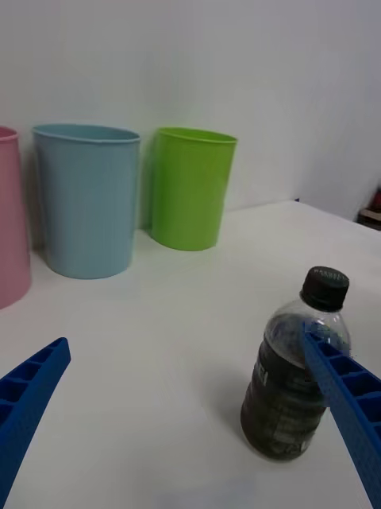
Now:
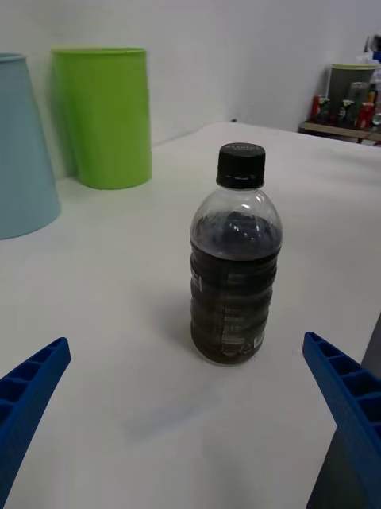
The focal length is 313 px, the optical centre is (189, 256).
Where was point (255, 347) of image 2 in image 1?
[302, 450]
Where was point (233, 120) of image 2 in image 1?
[296, 200]
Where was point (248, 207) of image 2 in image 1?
[324, 324]
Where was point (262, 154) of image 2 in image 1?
[346, 286]
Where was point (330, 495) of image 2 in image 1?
out of view
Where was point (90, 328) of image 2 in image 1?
[147, 386]
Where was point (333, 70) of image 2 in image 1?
out of view
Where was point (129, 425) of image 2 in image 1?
[174, 497]
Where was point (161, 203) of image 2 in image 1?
[222, 273]
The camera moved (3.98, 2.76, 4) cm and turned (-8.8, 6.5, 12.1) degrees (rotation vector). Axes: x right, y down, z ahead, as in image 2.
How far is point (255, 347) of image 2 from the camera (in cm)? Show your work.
Same point in image 1: (302, 450)
Lens distortion: small
Corrected for the turn = (302, 450) rotated by (8.8, -6.5, -12.1) degrees = (286, 363)
Disparity in x = 286 - 255 = 31 px
Pixels from centre = 286 - 189 = 97 px
Depth = (focal length * move right - pixels from centre * move ahead) / disparity = (313 * 3.98 - 97 * 4) / 31 = (1245.74 - 388) / 31 = 857.74 / 31 = 27.7 cm
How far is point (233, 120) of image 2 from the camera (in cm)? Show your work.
Same point in image 1: (296, 200)
Lens distortion: small
Corrected for the turn = (296, 200) rotated by (8.8, -6.5, -12.1) degrees = (242, 133)
Disparity in y = 133 - 120 = 13 px
Pixels from centre = 133 - 256 = -123 px
Depth = (focal length * move down - pixels from centre * move ahead) / disparity = (313 * 2.76 - (-123) * 4) / 13 = (863.88 - (-492)) / 13 = 1355.88 / 13 = 104.3 cm
